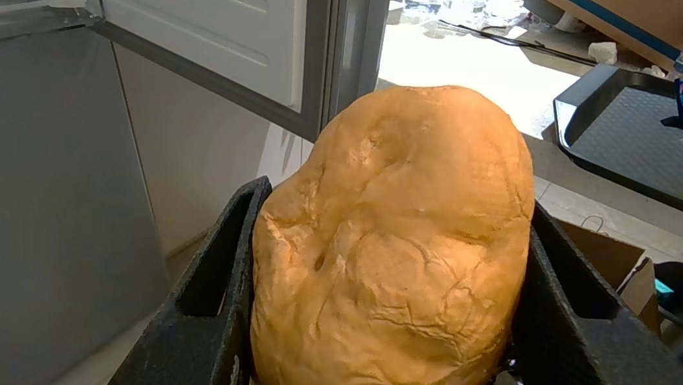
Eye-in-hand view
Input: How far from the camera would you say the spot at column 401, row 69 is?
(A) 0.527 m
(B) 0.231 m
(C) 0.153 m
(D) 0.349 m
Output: (A)
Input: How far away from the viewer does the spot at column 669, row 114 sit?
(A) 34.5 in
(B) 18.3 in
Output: (B)
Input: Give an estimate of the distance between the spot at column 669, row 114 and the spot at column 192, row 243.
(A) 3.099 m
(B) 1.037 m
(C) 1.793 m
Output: (B)
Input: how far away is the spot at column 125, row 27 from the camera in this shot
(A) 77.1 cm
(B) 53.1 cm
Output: (B)
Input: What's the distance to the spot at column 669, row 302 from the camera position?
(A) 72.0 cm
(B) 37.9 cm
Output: (A)
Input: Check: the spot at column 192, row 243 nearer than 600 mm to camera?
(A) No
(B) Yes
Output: (A)
